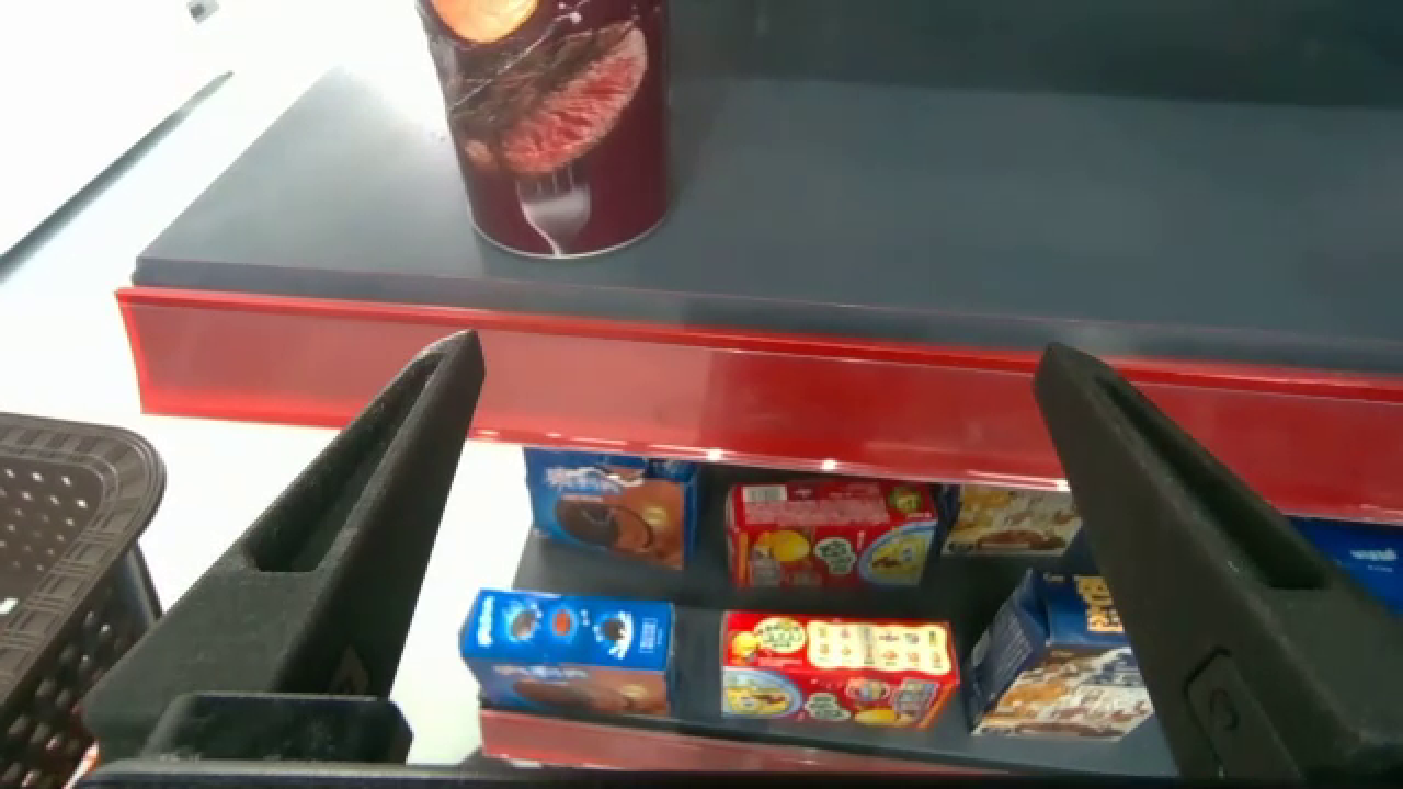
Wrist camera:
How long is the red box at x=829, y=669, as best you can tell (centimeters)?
My estimate is 15.6 centimeters.
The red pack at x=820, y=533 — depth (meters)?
About 0.556 meters from the camera.
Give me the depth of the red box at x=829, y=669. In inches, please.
18.8 inches.
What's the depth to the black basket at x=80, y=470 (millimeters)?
It's 250 millimeters away.
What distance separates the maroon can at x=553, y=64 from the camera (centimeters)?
Close to 18.1 centimeters.
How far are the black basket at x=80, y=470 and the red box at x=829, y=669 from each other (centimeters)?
That's roughly 41.0 centimeters.
